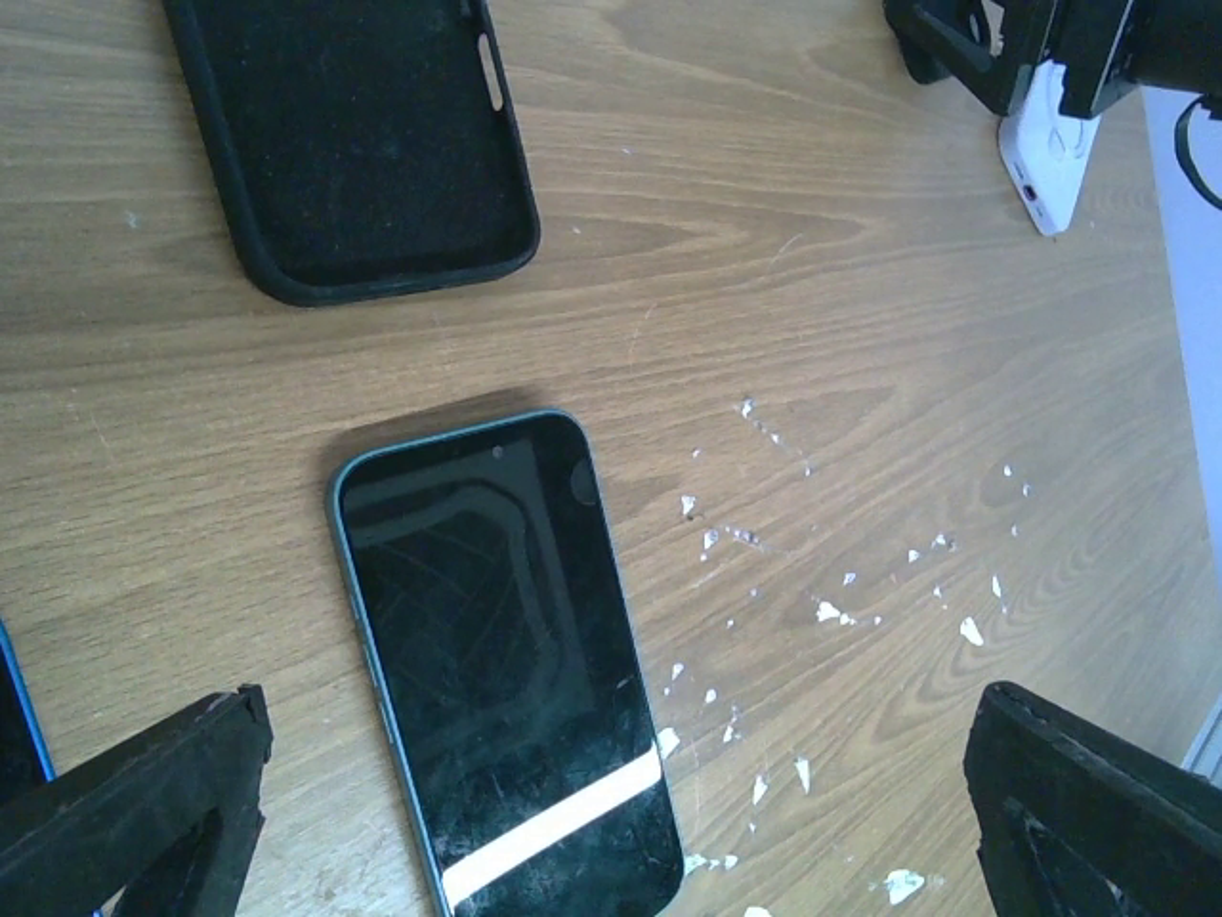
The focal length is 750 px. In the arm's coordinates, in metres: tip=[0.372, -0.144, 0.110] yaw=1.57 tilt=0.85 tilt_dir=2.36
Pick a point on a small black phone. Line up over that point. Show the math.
Small black phone: pixel (472, 535)
Going straight down, the gripper lands at: (347, 657)
Gap right in the picture ≈ 0.027 m
Gap up in the picture ≈ 0.028 m
Picture right, in the arm's axes = (cos(yaw), sin(yaw)) = (cos(1.57), sin(1.57)) = (0.001, 1.000)
Picture up, in the arm's axes = (-sin(yaw), cos(yaw)) = (-1.000, 0.001)
Move = gap right × picture right + gap up × picture up = 0.027 × (0.001, 1.000) + 0.028 × (-1.000, 0.001) = (-0.028, 0.027) m
Target = tip + move = (0.372, -0.144) + (-0.028, 0.027) = (0.344, -0.117) m
Distance to move = √((-0.028)² + 0.027²) = 0.039 m
Already lined up (within 0.02 m)? 0.039 ≥ 0.02, so no
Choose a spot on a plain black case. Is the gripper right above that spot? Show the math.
Plain black case: pixel (371, 176)
Going straight down, the gripper lands at: (347, 657)
Gap right in the picture ≈ 0.000 m
Gap up in the picture ≈ 0.113 m
Picture right, in the arm's axes = (cos(yaw), sin(yaw)) = (cos(1.57), sin(1.57)) = (0.001, 1.000)
Picture up, in the arm's axes = (-sin(yaw), cos(yaw)) = (-1.000, 0.001)
Move = gap right × picture right + gap up × picture up = 0.000 × (0.001, 1.000) + 0.113 × (-1.000, 0.001) = (-0.113, 0.000) m
Target = tip + move = (0.372, -0.144) + (-0.113, 0.000) = (0.259, -0.144) m
Distance to move = √((-0.113)² + 0.000²) = 0.113 m
Lined up (within 0.02 m)? 0.113 ≥ 0.02, so no
